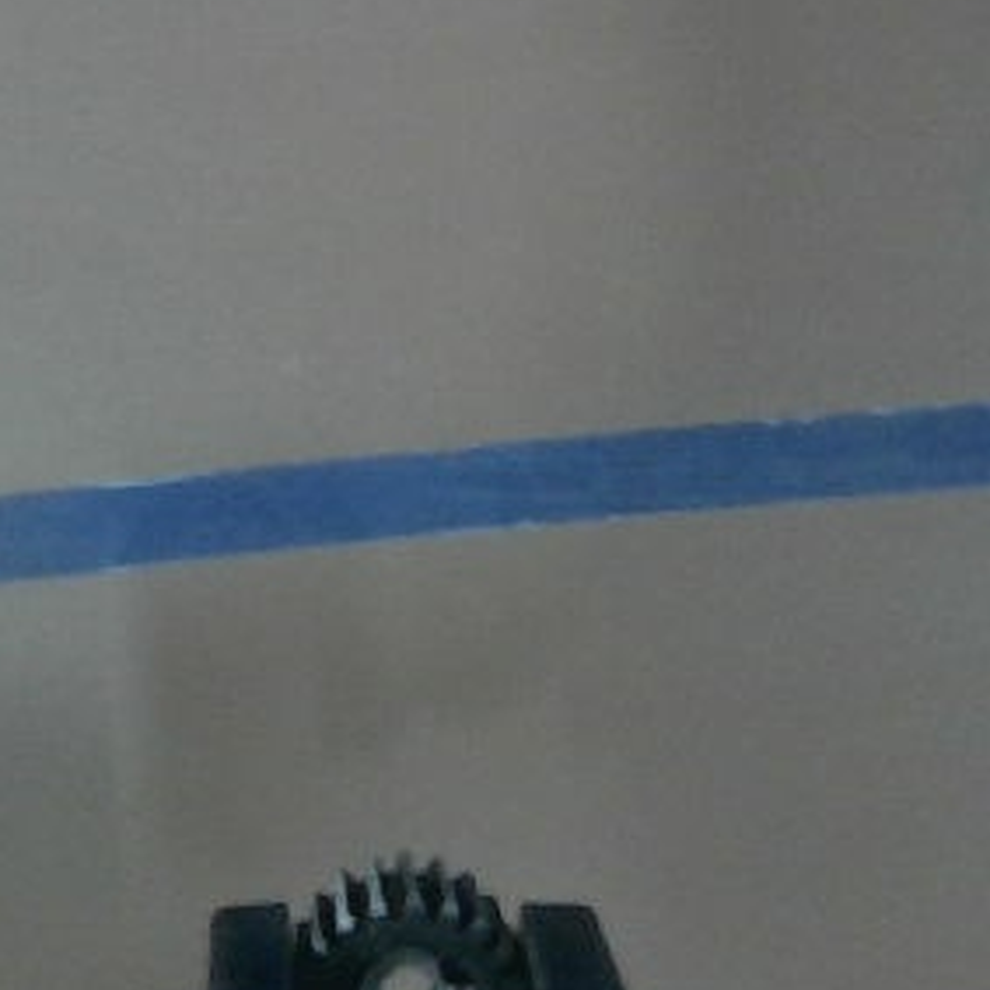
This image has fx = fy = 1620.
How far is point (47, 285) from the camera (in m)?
0.186
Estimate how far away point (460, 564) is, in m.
0.191
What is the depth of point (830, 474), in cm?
19.1
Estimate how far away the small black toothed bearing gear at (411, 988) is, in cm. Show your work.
Actual size ≈ 2.0 cm
Edge pixels: (295, 988), (526, 988)
Size in the image = 526 - 295 = 231 px
Distance from the camera = focal length · actual size / size in the image = 1620 · 2.0 / 231 = 14.0 cm
